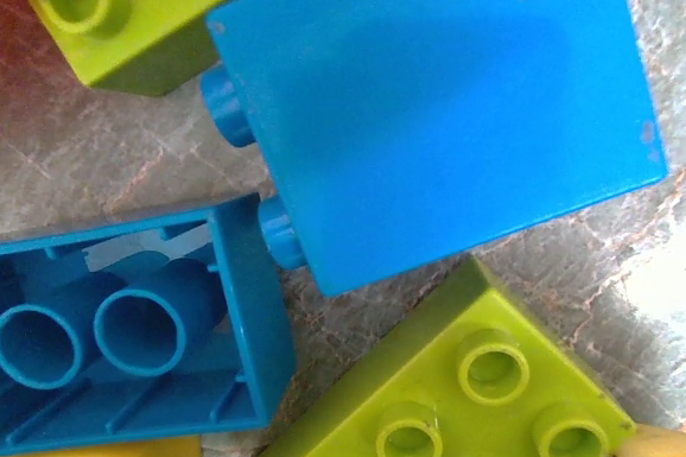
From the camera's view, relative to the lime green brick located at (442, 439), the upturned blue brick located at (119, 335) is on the left.
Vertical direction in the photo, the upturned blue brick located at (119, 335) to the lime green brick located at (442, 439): down.
